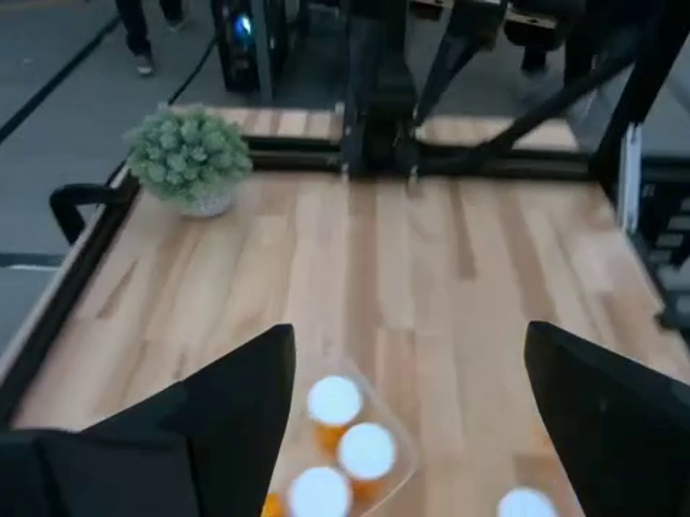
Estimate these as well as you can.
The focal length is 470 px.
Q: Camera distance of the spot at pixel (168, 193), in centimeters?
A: 60.0
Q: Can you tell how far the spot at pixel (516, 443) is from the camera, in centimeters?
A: 44.9
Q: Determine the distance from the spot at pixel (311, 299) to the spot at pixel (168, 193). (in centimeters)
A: 22.5
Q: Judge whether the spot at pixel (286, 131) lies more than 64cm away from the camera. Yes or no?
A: yes
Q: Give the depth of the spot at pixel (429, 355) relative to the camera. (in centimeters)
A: 52.0
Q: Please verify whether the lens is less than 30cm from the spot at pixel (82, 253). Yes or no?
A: no
